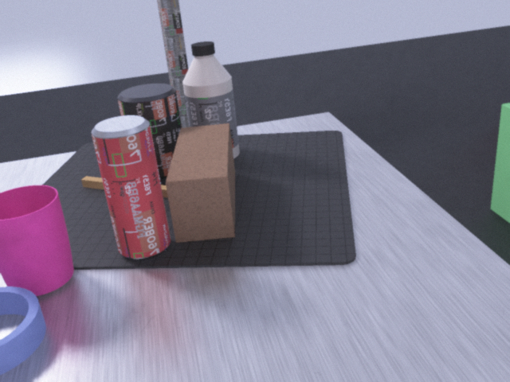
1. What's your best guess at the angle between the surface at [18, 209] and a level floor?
89 degrees
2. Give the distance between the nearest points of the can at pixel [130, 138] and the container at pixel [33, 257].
4.1 cm
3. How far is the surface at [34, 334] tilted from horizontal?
90 degrees
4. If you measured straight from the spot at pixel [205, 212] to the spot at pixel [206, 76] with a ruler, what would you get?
22.8 cm
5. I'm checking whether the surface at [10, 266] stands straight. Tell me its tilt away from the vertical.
4 degrees
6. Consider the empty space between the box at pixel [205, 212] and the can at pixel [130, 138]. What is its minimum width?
0.5 cm
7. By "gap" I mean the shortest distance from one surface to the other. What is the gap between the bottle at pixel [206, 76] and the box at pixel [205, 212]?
4.2 cm
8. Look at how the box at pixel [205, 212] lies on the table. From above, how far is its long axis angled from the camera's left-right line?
88 degrees
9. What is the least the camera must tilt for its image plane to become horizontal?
64 degrees
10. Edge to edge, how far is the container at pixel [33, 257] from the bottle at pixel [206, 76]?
25.4 cm
